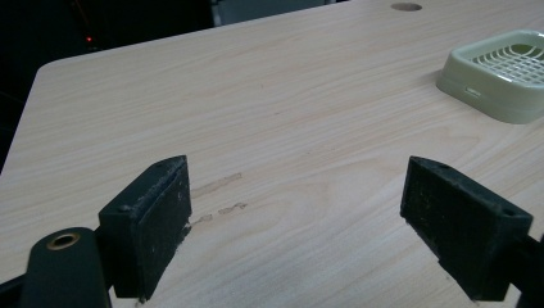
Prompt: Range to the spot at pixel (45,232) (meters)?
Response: Roughly 0.178 m from the viewpoint.

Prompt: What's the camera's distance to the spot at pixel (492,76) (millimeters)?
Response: Estimated at 231 mm.

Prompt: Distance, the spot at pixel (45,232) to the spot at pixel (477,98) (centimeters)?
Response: Roughly 35.2 cm.

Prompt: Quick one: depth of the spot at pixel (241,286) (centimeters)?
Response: 14.8 cm, roughly.

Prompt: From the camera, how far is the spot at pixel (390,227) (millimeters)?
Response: Maybe 169 mm.

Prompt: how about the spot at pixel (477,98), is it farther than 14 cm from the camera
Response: yep

